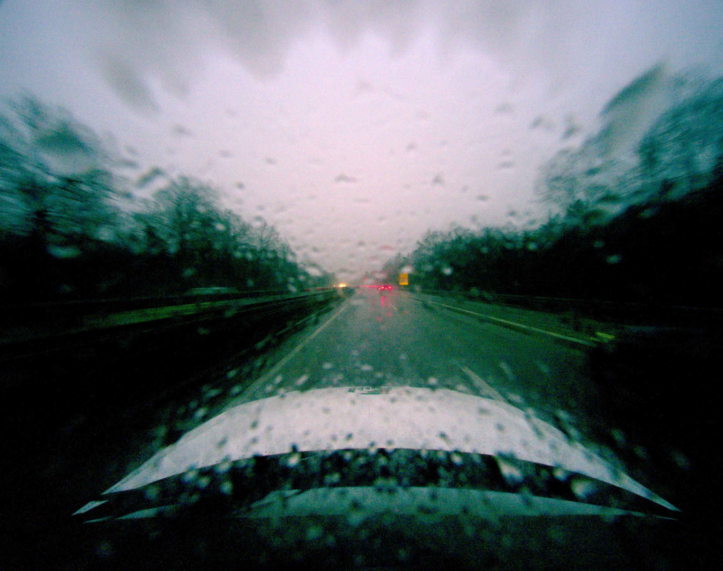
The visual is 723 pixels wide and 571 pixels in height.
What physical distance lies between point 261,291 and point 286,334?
2.06 metres

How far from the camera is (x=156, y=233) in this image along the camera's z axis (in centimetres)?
4145

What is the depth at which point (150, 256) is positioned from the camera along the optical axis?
137ft

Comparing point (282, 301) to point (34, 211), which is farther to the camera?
point (34, 211)

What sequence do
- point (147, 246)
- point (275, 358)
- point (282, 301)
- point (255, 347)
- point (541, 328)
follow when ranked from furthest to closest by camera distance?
point (147, 246) > point (282, 301) > point (541, 328) > point (255, 347) > point (275, 358)

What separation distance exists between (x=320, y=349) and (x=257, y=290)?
12.5 ft

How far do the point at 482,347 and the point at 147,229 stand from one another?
50.7 m

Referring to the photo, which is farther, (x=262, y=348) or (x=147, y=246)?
(x=147, y=246)

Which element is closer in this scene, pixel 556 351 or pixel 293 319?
pixel 556 351

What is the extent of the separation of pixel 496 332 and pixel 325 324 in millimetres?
6038

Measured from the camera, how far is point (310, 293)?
1832cm

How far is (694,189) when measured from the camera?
498 inches

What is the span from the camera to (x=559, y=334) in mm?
7974

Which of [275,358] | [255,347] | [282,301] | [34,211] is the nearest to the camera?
[275,358]

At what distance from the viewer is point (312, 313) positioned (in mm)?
13501

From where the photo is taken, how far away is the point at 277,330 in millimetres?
8636

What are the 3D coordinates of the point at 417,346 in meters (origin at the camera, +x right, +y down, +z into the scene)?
(1.23, 1.50, 6.55)

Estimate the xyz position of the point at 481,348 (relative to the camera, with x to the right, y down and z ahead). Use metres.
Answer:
(2.69, 1.49, 6.33)

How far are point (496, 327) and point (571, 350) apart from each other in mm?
3311

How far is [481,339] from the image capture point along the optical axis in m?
7.16

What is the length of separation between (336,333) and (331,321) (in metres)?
2.90

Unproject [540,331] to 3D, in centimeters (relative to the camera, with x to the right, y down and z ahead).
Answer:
(557, 150, 868)

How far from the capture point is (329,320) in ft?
39.3
